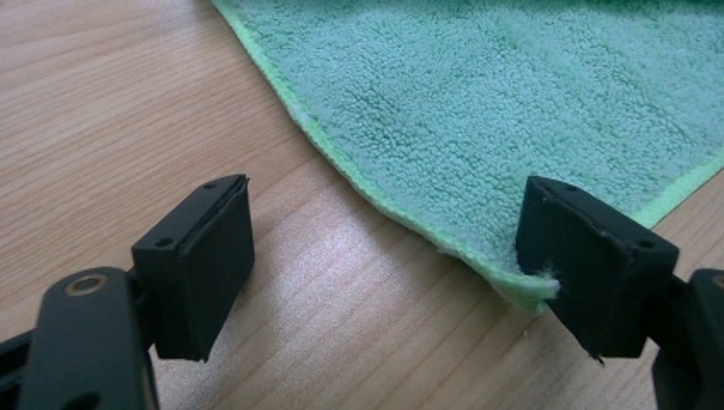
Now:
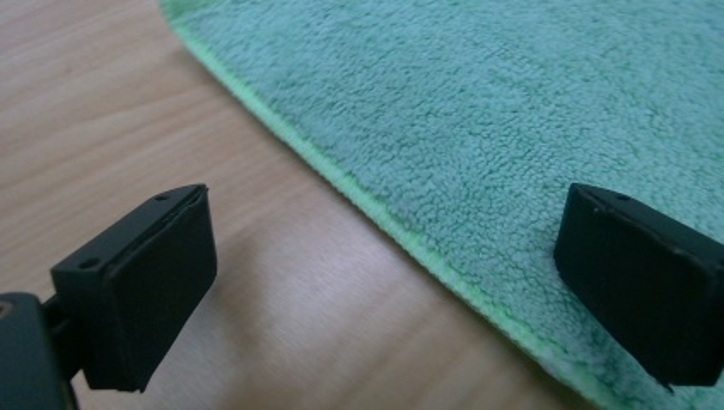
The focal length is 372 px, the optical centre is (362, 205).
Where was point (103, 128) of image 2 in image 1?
[32, 52]
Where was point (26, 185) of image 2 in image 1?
out of view
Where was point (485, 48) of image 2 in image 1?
out of view
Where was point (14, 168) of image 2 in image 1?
out of view
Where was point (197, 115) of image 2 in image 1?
[123, 43]
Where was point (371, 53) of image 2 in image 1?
out of view
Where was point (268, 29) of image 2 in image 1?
out of view
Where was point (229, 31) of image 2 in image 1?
out of view
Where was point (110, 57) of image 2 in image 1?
out of view
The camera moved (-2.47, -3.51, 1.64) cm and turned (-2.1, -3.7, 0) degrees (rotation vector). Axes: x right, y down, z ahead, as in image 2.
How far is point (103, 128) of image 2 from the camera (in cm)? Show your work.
Match in image 1: (32, 52)
Lens distortion: small
Without the rotation = (32, 52) rotated by (2.1, 3.7, 0) degrees = (68, 44)
Parallax in y = 44 − 128 = -84 px
Pixels from centre = 44 − 205 = -161 px
Depth = (focal length × move down − pixels from centre × move ahead) / parallax = (372 × (-3.51) − (-161) × 1.64) / (-84) = (-1305.72 − (-264.04)) / (-84) = -1041.68 / (-84) = 12.4 cm
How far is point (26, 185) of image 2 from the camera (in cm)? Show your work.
Match in image 1: out of view, so can't triangulate
Depth by eye ≈ 11.6 cm
